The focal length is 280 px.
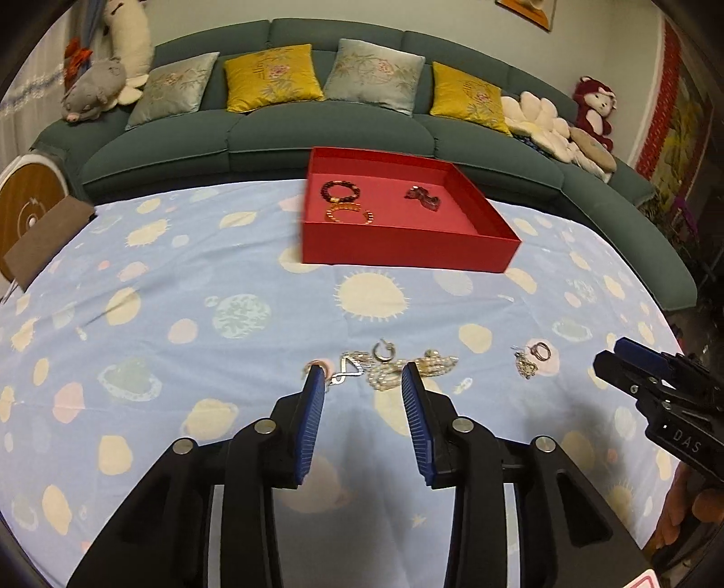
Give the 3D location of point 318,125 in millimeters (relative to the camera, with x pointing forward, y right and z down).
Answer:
(777, -148, -583)

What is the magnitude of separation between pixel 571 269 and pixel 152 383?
1.783 feet

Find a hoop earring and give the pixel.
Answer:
(384, 352)

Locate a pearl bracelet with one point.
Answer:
[388,376]

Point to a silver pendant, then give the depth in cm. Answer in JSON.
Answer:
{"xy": [351, 367], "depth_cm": 20.6}

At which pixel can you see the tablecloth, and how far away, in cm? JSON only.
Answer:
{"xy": [190, 290], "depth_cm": 23.4}

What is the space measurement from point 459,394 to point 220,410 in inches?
6.94

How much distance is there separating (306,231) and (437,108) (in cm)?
124.4

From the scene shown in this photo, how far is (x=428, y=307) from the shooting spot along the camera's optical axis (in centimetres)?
25.6

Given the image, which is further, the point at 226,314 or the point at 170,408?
the point at 226,314

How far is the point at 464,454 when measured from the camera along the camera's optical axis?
0.07 m

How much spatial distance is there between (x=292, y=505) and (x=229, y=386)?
0.10 meters

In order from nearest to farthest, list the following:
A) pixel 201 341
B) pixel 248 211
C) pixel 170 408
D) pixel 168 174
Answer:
pixel 170 408 < pixel 201 341 < pixel 248 211 < pixel 168 174

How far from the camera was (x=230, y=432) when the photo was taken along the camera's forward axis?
0.517ft

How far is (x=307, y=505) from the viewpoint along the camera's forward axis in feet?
0.44

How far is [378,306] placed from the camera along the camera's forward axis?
0.817 ft

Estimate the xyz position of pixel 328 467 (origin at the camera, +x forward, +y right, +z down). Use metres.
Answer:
(0.154, -0.022, 0.103)

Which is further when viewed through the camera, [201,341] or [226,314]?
[226,314]

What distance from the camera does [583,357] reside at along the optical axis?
0.782ft

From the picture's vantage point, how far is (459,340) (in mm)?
236

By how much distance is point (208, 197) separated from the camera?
350 mm

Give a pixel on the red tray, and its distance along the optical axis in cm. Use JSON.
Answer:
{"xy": [407, 249], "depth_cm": 27.4}
